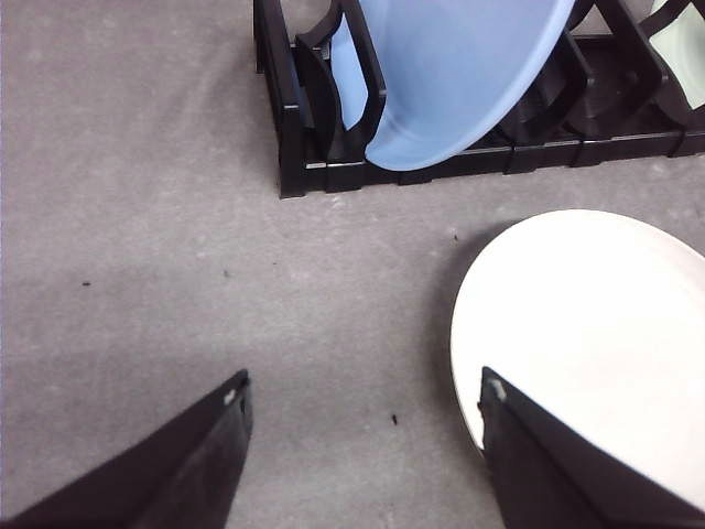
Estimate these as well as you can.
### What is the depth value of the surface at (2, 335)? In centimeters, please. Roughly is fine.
roughly 25 cm

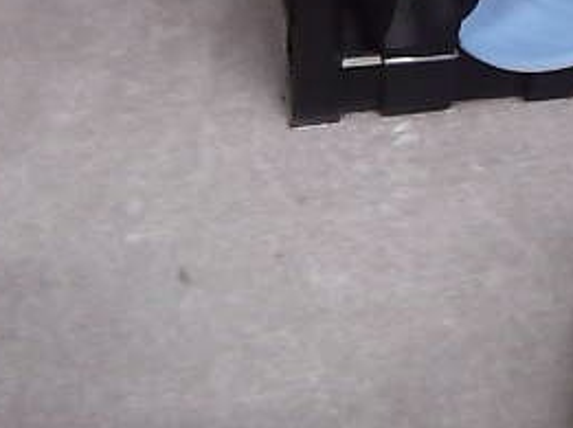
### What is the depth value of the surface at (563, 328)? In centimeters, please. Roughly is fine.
roughly 29 cm

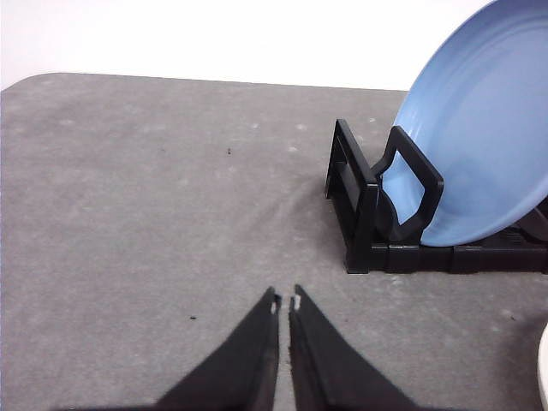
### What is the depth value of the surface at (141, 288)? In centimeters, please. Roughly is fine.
roughly 27 cm

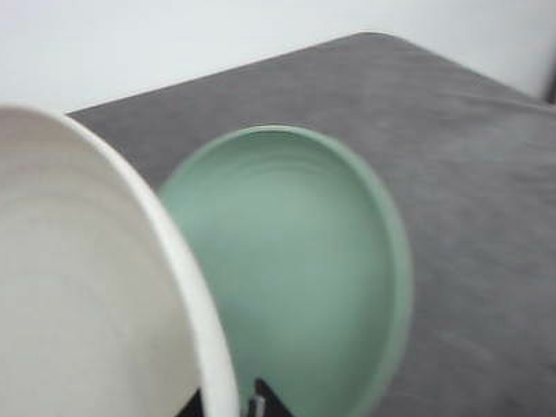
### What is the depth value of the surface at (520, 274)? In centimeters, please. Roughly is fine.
roughly 57 cm

